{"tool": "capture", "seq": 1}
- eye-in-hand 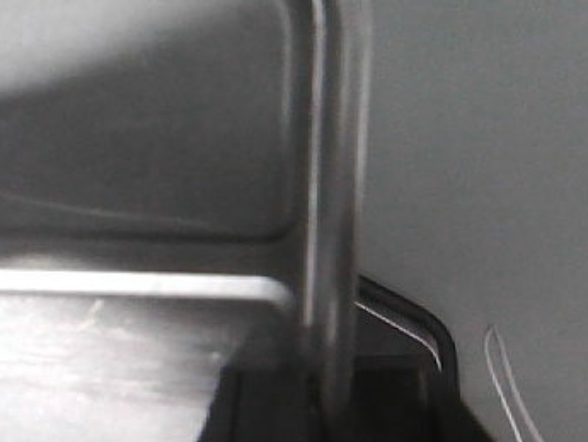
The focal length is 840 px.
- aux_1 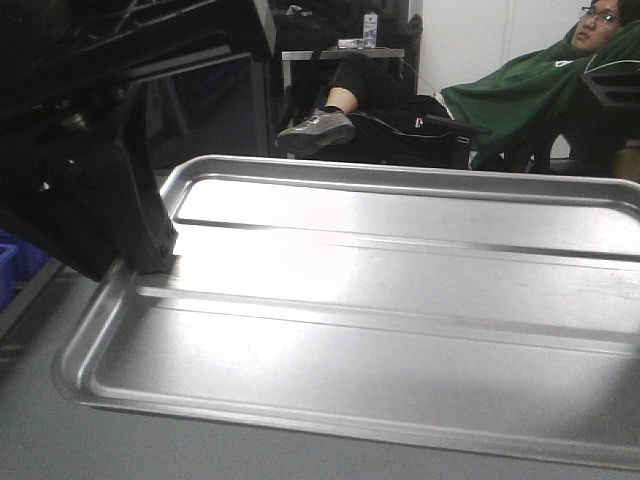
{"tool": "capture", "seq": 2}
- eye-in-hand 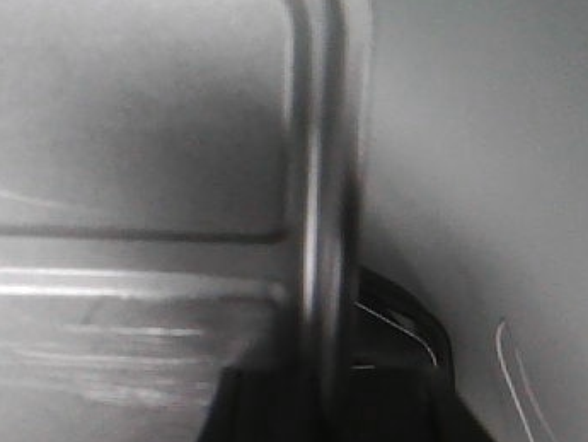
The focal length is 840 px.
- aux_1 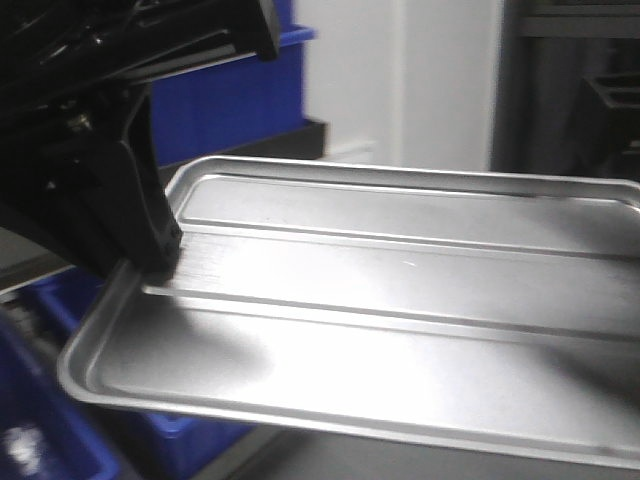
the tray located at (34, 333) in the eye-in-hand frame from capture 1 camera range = 13.7 cm.
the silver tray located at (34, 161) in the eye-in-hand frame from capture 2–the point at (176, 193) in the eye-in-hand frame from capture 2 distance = 2.1 cm.
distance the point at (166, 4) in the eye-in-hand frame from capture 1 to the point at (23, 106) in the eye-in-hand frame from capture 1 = 2.6 cm.
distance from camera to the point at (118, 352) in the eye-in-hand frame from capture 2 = 13.5 cm.
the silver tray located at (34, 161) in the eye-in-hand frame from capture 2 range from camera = 12.3 cm.
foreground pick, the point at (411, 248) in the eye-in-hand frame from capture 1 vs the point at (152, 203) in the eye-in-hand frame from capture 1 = The point at (152, 203) in the eye-in-hand frame from capture 1.
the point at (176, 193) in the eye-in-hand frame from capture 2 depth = 12.3 cm.
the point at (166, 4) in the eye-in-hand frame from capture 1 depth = 11.7 cm.
